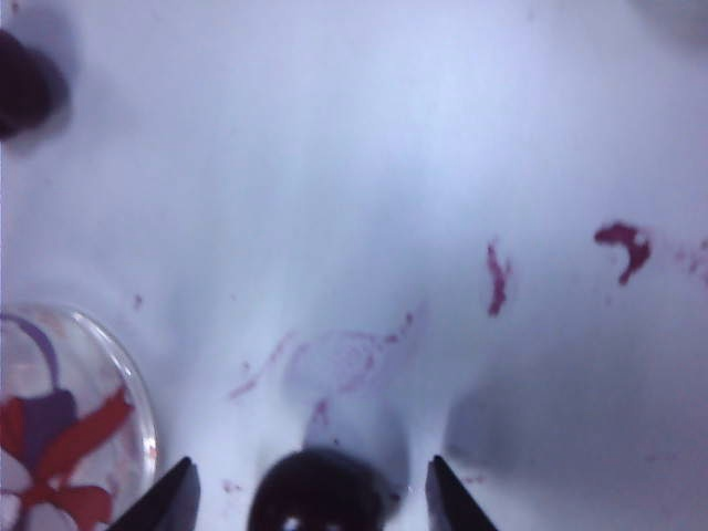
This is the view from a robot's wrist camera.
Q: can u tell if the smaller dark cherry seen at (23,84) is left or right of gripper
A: left
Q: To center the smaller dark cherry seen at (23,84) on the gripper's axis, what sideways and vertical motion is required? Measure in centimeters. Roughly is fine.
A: left 8 cm; up 5 cm
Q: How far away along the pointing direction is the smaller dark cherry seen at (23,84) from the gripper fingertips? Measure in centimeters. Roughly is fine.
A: 7 cm
